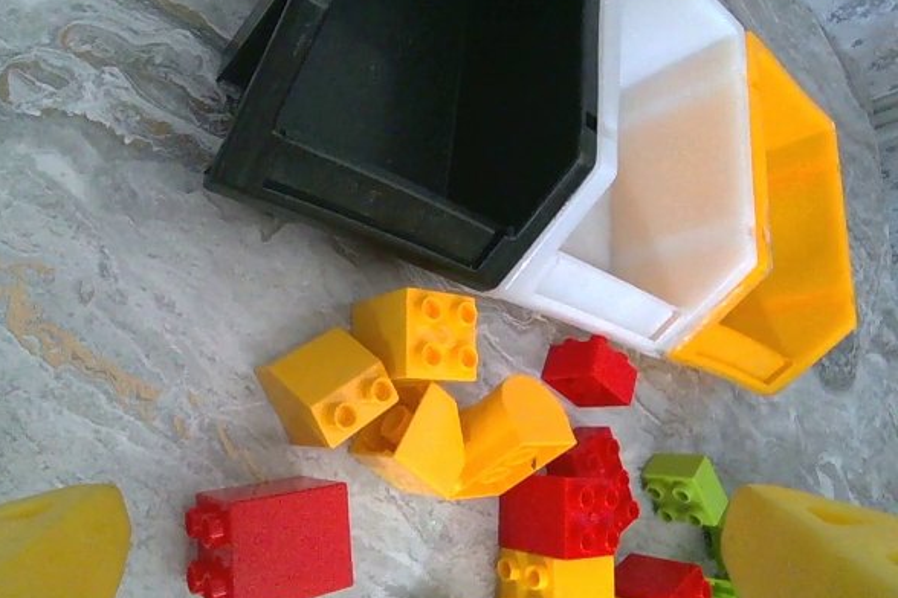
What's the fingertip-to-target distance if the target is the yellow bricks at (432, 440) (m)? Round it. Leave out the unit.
0.12
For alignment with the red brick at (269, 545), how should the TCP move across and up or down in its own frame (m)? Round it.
0.04 left / 0.07 down
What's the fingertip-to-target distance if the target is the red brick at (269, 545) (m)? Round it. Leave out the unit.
0.10
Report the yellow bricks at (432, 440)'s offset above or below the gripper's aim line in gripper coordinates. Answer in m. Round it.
0.07 down
